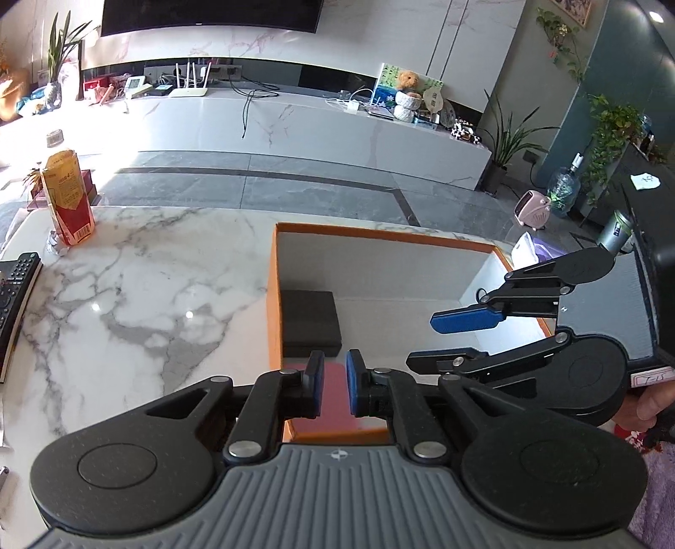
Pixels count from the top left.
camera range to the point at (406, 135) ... 159.9 centimetres
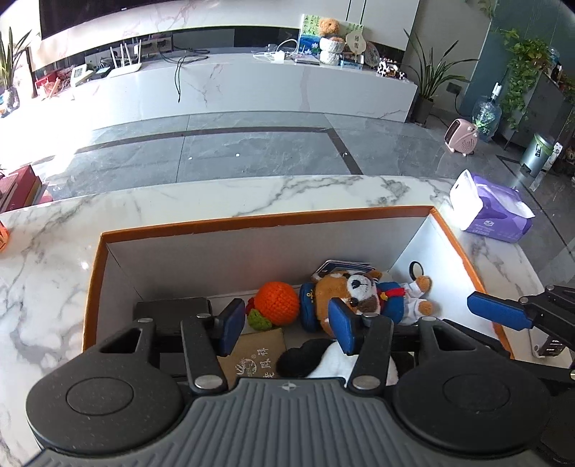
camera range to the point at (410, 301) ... 23.7 centimetres
